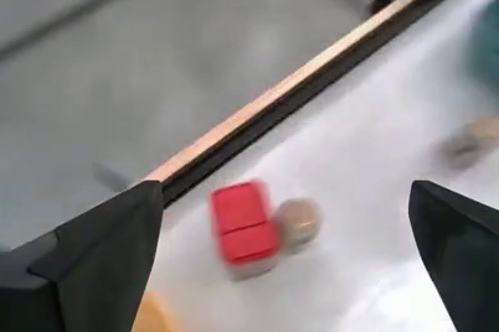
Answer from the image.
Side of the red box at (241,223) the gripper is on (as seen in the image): right
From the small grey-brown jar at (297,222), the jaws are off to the left as seen in the photo.
